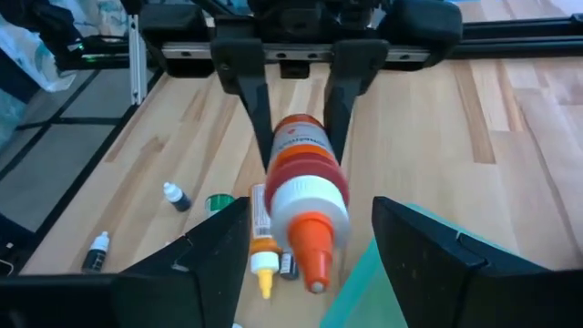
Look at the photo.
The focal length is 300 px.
Question: Horizontal direction for moving the orange bottle at pixel (306, 185) to the small bottle at pixel (177, 197)? (left/right)
Answer: Left.

Question: To place the orange bottle at pixel (306, 185) at the white cap at pixel (100, 244), which direction across the image would it travel, left or right?
Answer: Left.

Question: To be placed on the white cap at pixel (100, 244), does the orange bottle at pixel (306, 185) have to go down or up in the frame?
Answer: Down.

Question: Will moving the gripper forward by 400 millimeters undershoot the small bottle at pixel (177, 197) at the fingertips? Return a boolean.
Answer: False

Question: Taking the white cap at pixel (100, 244) as the reference, is the orange bottle at pixel (306, 185) closer or farther from the camera's point of view?
Answer: Closer.

